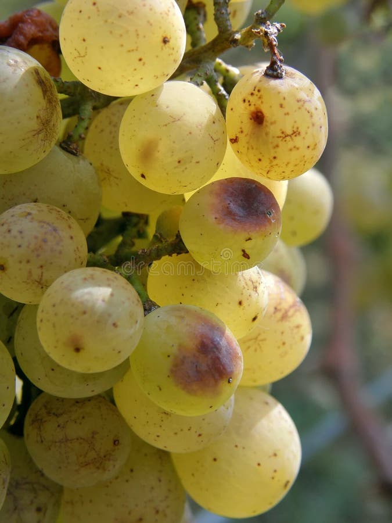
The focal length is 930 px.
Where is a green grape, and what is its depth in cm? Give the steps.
Location: (244, 459)
Endpoints: (204, 508), (285, 410)
Span in the image = √((285 − 204)² + (508 − 410)²) = 127 px
Actual span ≈ 1.7 cm
Depth = focal length × actual span / span in the image = 930 × 1.7 / 127 = 12.4 cm
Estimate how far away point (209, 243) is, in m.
0.11
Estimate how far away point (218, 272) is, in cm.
11.3
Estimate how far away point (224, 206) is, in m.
0.11
